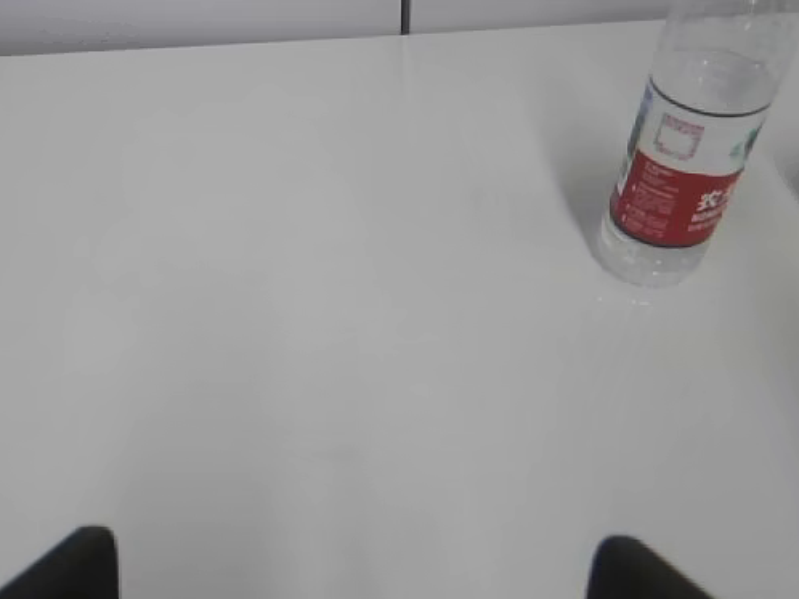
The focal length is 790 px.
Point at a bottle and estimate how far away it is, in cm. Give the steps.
Pixel: (685, 169)
Opposite edges: (638, 111), (749, 153)
Size in pixels = √((749 − 638)² + (153 − 111)²) = 119 px
Real size ≈ 5.7 cm
Distance = focal length × real size ÷ size in pixels = 790 × 5.7 ÷ 119 = 37.8 cm
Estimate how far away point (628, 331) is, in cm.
43.9
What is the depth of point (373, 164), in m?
0.543
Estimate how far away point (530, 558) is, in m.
0.352
